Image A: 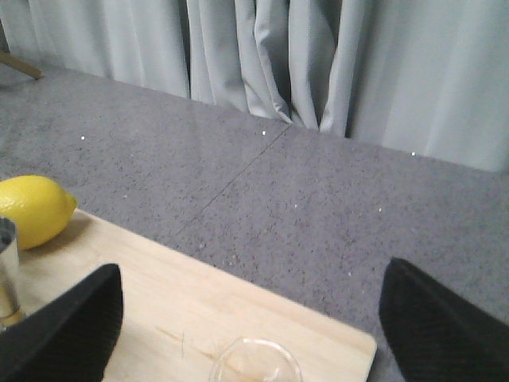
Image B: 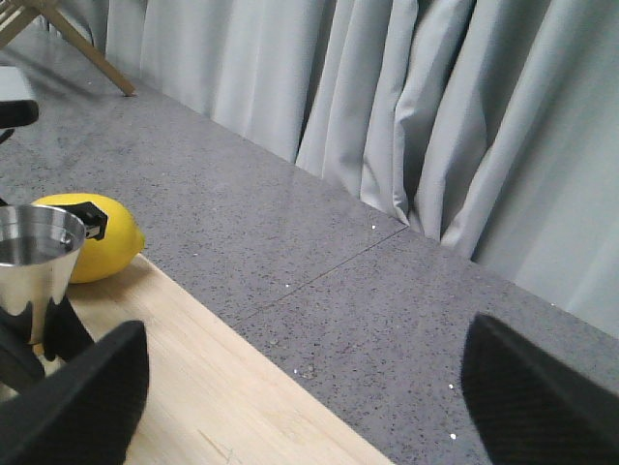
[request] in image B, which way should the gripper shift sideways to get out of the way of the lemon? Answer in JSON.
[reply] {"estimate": "right"}
